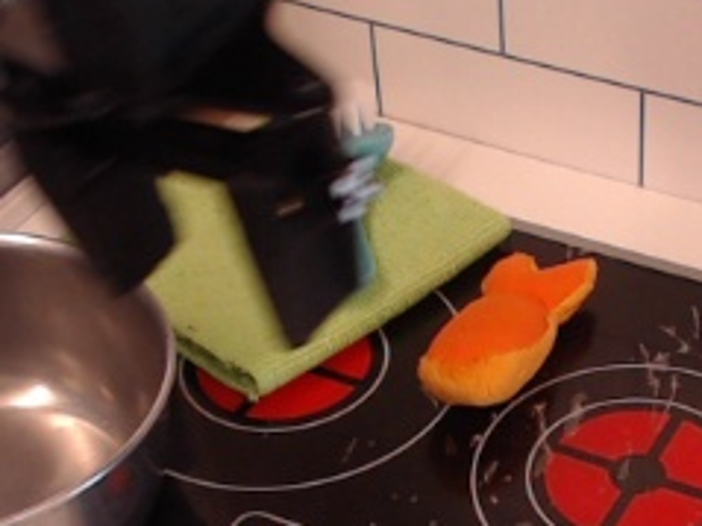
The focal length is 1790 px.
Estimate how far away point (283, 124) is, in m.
0.378
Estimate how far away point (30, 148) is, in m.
0.408
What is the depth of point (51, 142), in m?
0.407
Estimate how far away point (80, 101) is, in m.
0.411
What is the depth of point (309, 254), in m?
0.404
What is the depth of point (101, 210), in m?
0.426
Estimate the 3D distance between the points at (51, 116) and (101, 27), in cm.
4.9
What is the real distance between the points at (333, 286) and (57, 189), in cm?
6.8
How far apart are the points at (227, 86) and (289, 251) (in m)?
0.037
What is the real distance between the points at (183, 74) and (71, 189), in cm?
5.5
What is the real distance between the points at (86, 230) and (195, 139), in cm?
4.8
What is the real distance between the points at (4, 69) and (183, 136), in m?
0.052
